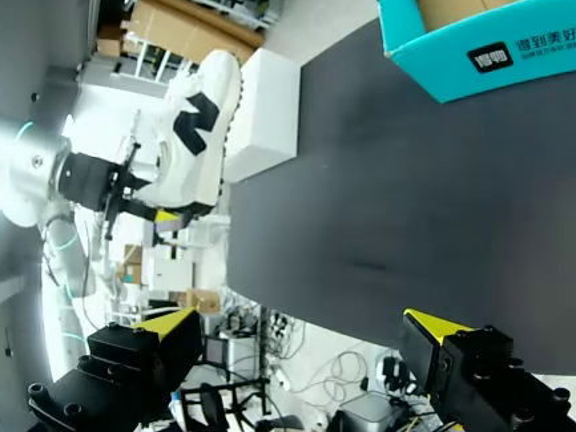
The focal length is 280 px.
1. Need the farther of the spot at [124, 263] and the spot at [280, 121] from the camera.
the spot at [124, 263]
2. Estimate how far from the lens the spot at [274, 283] is. A rough figure will do.
738mm
3. Who's farther from the camera here, the spot at [194, 154] or the spot at [365, 382]?
the spot at [365, 382]
4. distance from camera to the spot at [443, 394]? A rough figure will do.
69mm
